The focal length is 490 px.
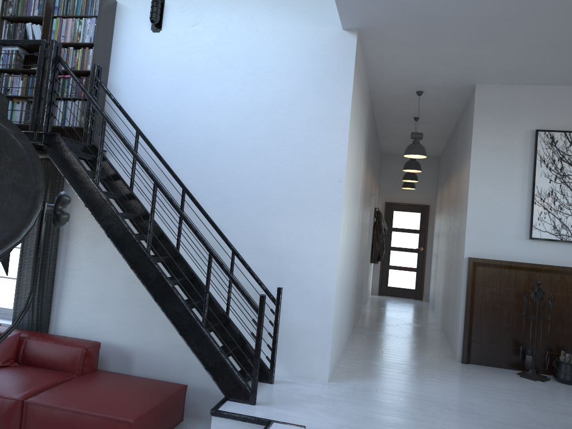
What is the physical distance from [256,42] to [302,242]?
2045mm

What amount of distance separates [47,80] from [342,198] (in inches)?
112

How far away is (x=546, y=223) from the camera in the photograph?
5.66m

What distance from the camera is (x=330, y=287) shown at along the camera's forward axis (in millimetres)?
4569

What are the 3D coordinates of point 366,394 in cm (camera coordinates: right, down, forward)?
(70, 172, 426)

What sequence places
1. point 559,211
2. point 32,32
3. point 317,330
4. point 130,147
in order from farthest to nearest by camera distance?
1. point 559,211
2. point 32,32
3. point 317,330
4. point 130,147

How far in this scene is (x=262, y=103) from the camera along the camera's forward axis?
16.0ft

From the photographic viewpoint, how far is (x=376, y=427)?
3.56 m

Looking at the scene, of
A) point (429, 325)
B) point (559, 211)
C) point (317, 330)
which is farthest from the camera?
point (429, 325)

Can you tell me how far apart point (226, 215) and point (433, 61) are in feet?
9.17

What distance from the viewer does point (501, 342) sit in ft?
18.5

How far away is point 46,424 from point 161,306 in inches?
48.6

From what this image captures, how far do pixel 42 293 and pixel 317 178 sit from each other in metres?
3.07

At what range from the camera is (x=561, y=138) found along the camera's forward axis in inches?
224

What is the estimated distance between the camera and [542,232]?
566cm

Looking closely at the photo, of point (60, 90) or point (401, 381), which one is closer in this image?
point (401, 381)

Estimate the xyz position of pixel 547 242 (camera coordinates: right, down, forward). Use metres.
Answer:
(3.00, 0.55, 5.67)

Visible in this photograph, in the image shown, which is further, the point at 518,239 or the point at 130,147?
the point at 518,239

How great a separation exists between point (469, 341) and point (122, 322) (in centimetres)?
386

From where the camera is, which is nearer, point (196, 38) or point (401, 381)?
point (401, 381)

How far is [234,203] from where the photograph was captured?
15.9ft

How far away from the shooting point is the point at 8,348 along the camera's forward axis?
4664mm

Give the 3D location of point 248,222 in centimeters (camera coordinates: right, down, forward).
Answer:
(-36, 27, 480)
